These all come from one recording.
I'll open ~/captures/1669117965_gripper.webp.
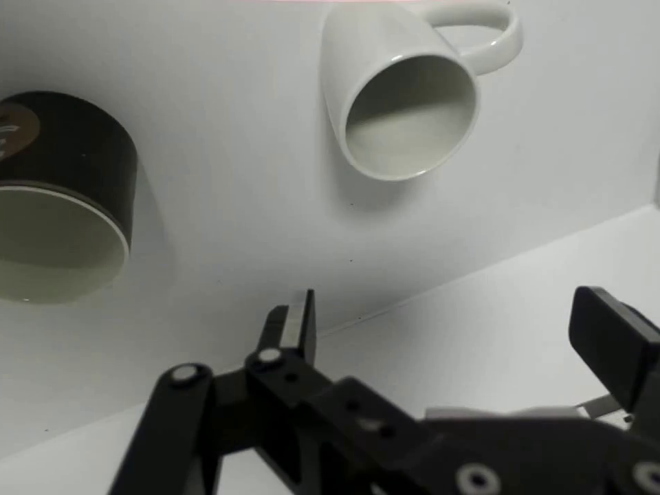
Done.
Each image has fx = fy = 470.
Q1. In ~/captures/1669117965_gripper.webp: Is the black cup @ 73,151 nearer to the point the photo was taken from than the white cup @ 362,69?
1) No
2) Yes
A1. 1

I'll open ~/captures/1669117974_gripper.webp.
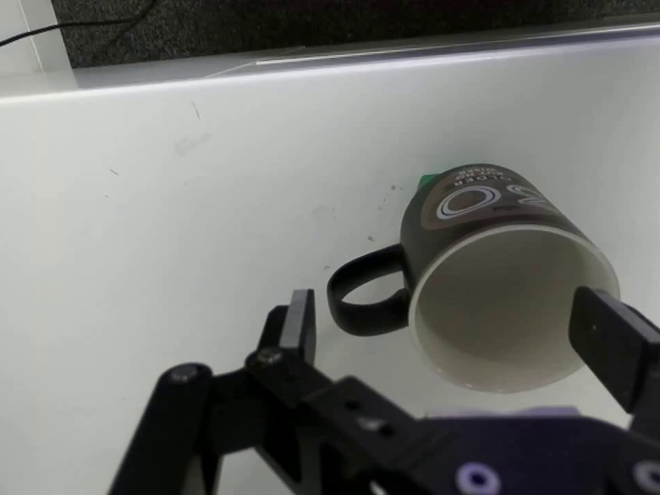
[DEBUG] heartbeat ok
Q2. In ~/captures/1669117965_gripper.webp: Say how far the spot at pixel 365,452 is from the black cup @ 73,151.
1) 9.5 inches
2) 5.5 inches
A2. 1

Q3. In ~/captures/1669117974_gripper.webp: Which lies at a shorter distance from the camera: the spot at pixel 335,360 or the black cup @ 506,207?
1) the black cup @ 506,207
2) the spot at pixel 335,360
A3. 1

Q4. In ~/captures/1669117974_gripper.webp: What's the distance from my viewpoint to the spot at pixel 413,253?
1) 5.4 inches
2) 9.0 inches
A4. 2

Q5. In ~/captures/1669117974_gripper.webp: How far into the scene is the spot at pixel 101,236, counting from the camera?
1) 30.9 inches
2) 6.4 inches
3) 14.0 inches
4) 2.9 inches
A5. 3

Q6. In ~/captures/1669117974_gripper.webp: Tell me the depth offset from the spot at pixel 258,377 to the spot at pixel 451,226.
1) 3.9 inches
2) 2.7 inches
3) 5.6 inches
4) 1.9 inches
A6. 1

